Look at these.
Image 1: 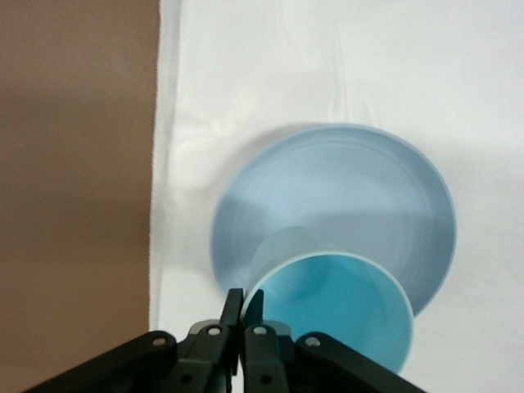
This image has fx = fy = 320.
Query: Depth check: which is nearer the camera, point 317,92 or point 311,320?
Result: Point 311,320.
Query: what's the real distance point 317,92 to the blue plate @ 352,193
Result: 8.5 cm.
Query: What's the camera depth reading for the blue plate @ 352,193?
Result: 26.1 cm.
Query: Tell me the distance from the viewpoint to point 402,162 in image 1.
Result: 25.3 cm.
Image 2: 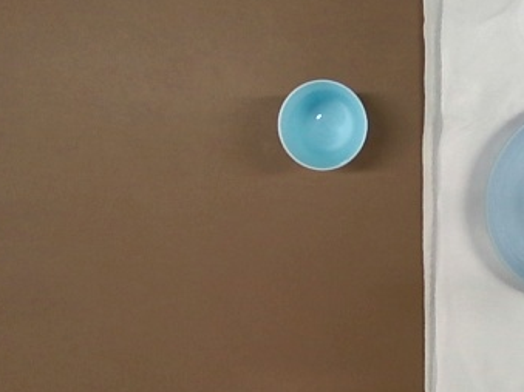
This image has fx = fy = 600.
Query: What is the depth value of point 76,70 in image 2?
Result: 62.6 cm.
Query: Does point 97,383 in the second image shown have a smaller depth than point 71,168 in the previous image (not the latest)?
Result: No.
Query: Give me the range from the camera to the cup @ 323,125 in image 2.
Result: 58.8 cm.
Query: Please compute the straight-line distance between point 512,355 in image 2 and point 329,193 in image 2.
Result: 25.4 cm.
